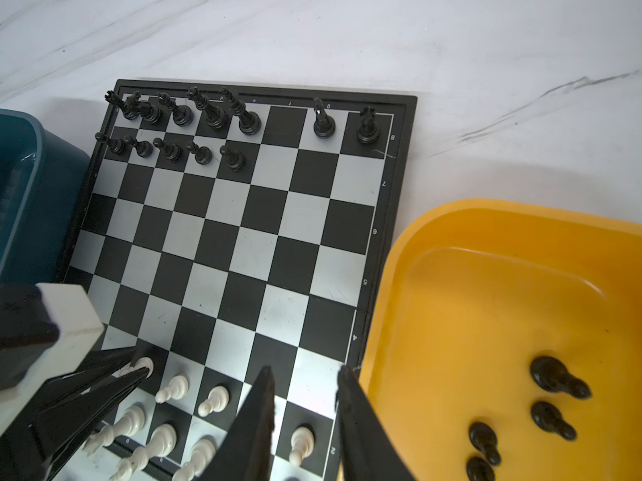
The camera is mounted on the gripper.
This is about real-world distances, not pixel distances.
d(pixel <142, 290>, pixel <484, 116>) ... 32.1 cm.
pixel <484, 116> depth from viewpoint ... 22.0 cm.
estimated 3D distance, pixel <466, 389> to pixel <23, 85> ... 62.0 cm.
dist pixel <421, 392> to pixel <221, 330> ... 15.5 cm.
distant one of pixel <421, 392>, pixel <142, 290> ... Pixel <142, 290>.
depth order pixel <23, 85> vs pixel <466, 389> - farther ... Pixel <23, 85>.
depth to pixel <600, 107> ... 20.6 cm.
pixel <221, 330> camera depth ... 21.6 cm.
